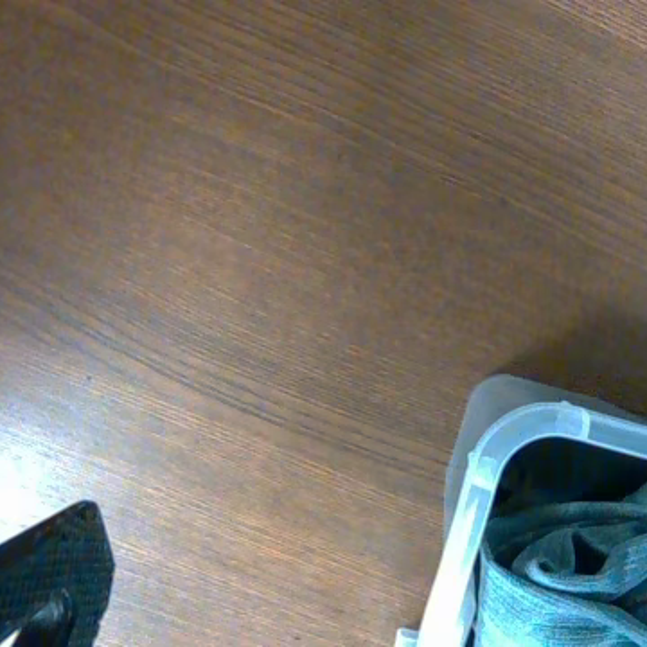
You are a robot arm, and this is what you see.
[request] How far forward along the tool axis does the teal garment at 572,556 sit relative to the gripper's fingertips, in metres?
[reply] 0.090 m along the approach axis.
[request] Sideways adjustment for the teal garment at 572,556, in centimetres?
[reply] 6.7 cm right, more or less.
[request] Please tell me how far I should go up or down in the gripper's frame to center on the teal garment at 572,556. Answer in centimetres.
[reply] Shift 10.5 cm down.
